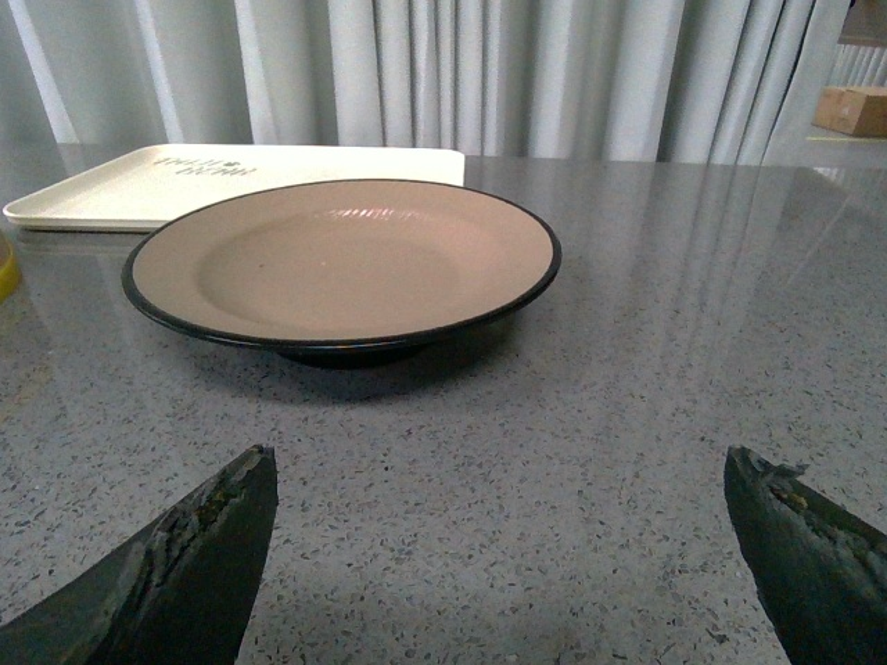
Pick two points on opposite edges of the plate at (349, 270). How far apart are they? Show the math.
Physical size ≈ 20.9 cm
Edge pixels: (124, 272), (556, 272)
Size in the image = 556 - 124 = 432 px
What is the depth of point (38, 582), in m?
0.174
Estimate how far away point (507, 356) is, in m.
0.293
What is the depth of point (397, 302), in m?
0.308
